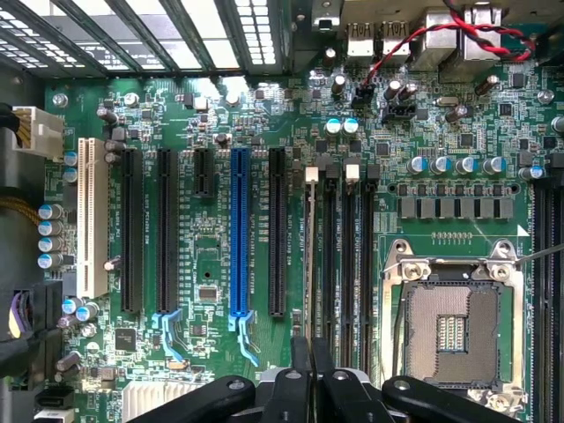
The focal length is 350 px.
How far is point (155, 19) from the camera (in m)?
0.143
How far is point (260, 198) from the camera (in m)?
0.195
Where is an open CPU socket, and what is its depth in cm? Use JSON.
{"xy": [451, 330], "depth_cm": 18.9}
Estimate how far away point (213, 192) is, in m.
0.194
